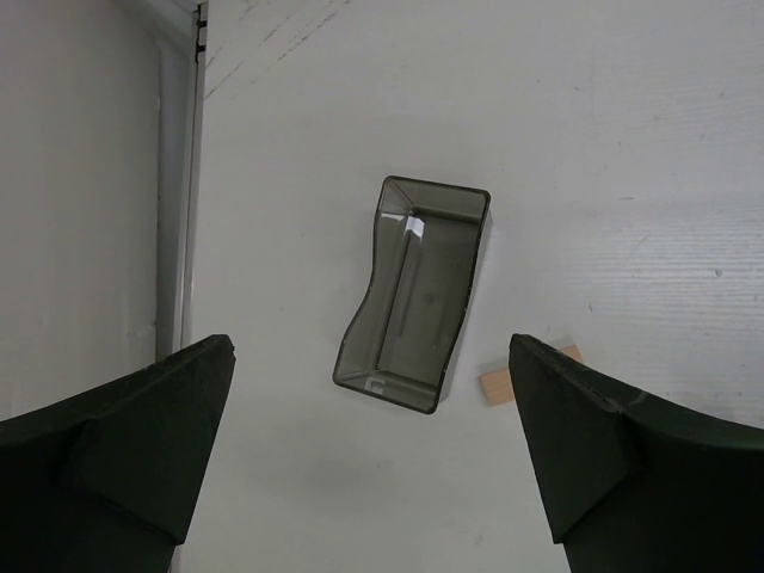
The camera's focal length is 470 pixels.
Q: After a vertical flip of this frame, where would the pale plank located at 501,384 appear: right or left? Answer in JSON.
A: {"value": "right"}
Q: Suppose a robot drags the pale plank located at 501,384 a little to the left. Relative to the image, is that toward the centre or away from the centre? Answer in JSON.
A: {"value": "toward the centre"}
